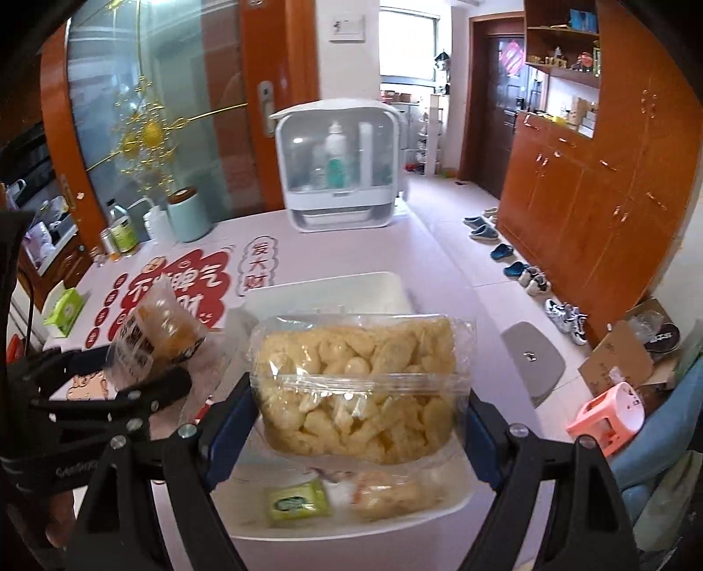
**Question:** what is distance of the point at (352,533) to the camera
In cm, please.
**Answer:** About 16 centimeters

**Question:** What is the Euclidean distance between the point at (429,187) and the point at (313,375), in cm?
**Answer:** About 291 centimeters

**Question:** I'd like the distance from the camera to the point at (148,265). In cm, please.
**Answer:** About 58 centimeters

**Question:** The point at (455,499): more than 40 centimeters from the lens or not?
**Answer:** No

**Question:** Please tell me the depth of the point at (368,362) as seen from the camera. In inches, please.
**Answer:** About 4 inches

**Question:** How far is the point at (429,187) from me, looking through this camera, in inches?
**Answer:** About 102 inches

